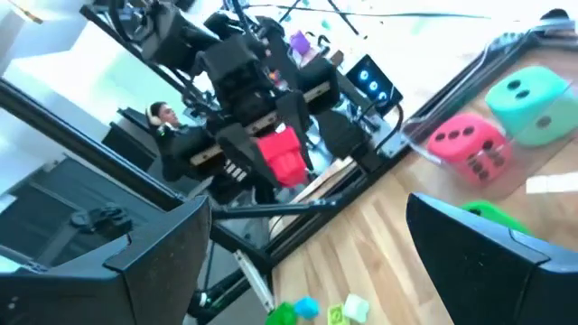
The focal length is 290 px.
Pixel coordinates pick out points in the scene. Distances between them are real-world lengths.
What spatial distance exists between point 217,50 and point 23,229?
3.056 metres

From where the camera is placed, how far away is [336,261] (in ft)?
1.936

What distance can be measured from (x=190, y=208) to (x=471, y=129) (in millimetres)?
456

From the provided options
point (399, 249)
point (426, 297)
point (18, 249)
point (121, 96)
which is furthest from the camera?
point (121, 96)

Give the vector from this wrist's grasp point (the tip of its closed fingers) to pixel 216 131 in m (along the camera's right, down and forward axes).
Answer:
(-0.085, -0.050, 0.198)

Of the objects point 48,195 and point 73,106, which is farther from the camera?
point 73,106

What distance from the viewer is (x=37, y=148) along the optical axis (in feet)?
11.598

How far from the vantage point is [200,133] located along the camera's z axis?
1.007 feet

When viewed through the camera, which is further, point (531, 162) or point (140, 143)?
point (140, 143)

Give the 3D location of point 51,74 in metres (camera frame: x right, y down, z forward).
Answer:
(-2.980, -1.095, 3.675)

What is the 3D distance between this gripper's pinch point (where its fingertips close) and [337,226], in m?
0.572

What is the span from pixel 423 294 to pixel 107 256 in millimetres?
458

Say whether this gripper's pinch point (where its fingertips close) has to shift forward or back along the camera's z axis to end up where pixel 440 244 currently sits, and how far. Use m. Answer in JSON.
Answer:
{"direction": "back", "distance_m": 0.022}

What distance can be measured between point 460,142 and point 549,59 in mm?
261

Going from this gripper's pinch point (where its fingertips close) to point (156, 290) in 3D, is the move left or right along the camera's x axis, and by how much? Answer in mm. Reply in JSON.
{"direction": "left", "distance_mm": 42}

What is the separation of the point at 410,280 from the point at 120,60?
15.112 ft

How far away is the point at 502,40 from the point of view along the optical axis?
0.572m

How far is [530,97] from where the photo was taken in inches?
15.21

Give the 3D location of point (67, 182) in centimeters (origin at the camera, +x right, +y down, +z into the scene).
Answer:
(-215.2, 21.3, 284.1)

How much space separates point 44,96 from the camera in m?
3.439

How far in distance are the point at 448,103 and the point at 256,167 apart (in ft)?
1.655

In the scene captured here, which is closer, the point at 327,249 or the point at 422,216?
the point at 422,216

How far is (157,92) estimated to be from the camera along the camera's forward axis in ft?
13.484

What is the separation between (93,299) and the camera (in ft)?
0.164

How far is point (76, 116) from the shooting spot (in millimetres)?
3558

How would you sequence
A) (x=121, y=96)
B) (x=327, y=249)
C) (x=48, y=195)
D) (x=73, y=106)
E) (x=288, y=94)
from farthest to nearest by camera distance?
(x=121, y=96) → (x=73, y=106) → (x=48, y=195) → (x=327, y=249) → (x=288, y=94)

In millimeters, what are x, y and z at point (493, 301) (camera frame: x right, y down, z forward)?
(49, 33, 69)
